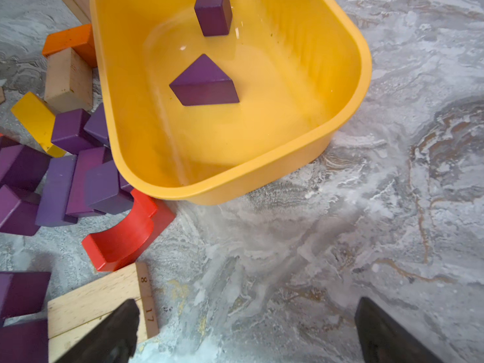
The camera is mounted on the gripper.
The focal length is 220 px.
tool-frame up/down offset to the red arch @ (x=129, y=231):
Down by 2.3 centimetres
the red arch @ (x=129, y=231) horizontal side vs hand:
Left
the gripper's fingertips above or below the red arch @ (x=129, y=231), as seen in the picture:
Below
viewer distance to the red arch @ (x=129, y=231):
17.8 centimetres
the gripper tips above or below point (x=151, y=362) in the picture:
Above
